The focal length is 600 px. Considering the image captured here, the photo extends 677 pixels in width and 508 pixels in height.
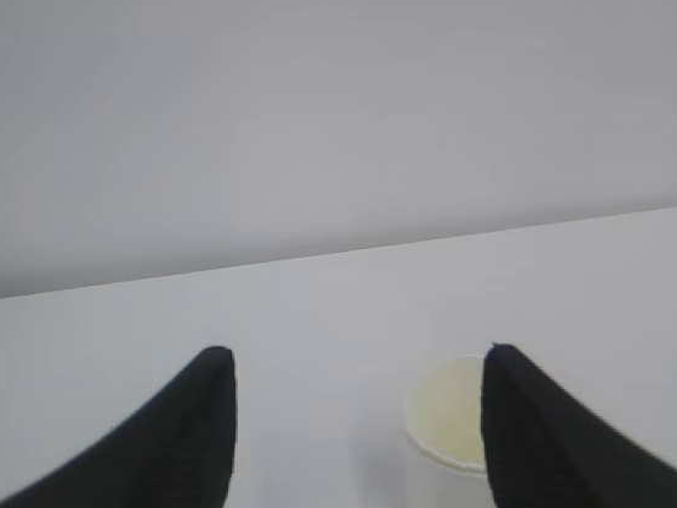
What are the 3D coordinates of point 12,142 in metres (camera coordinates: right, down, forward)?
(-0.246, -0.084, 0.462)

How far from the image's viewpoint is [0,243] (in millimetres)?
508

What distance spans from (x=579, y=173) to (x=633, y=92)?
8.9 cm

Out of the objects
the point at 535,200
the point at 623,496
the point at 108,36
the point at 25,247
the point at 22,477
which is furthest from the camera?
the point at 535,200

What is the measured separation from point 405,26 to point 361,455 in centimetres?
32.3

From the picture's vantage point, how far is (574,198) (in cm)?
61.9

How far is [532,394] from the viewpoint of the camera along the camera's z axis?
0.096m

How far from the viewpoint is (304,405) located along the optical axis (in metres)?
0.412

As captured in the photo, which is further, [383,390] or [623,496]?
[383,390]

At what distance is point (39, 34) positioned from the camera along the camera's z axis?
16.67 inches

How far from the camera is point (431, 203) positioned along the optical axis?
0.584 metres

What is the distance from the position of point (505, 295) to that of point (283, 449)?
9.30 inches

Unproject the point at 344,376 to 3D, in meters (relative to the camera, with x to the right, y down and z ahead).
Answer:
(0.004, 0.087, 0.435)

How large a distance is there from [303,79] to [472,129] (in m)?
0.165

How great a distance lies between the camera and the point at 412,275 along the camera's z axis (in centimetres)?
53.9

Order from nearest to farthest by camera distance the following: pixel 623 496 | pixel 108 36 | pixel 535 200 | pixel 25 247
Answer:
pixel 623 496, pixel 108 36, pixel 25 247, pixel 535 200

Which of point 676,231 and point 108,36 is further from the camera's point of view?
point 676,231

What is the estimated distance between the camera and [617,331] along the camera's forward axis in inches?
18.62

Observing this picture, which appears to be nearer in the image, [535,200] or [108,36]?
[108,36]

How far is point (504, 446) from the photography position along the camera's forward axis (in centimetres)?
10.5

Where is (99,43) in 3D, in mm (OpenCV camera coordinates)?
(-171, -151, 435)

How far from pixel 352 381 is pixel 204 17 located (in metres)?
0.284

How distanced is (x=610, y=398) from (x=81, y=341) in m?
0.386
